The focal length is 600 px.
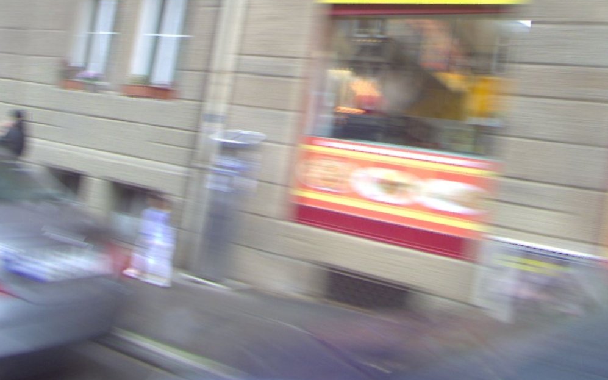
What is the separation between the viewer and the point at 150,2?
8678mm

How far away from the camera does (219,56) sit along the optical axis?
24.9 feet

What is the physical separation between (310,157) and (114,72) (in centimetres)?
339

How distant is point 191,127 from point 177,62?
149 centimetres

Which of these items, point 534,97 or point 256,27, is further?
point 256,27

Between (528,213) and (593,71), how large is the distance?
1.38m

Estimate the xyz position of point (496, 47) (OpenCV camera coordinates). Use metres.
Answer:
(3.16, -2.28, 10.02)

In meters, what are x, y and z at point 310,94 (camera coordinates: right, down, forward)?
(0.08, -1.10, 7.18)

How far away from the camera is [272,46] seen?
726 centimetres

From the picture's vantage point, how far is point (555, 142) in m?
5.74

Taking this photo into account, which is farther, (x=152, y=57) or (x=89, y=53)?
(x=89, y=53)

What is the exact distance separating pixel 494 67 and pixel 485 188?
477 cm

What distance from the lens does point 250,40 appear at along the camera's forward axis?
7.44 m

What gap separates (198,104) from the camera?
783 cm

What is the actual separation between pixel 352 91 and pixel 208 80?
252 cm

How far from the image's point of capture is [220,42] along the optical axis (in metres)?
7.58

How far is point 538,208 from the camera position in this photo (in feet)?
18.8

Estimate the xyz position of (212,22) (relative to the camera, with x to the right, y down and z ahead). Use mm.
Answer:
(-1212, -2134, 7818)

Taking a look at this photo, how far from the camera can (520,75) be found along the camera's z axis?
590 cm

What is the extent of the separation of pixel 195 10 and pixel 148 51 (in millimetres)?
1176

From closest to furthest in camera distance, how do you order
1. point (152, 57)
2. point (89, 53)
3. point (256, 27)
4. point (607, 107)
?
point (607, 107)
point (256, 27)
point (152, 57)
point (89, 53)

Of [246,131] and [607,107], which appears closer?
[607,107]

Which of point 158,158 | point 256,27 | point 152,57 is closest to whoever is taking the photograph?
point 256,27
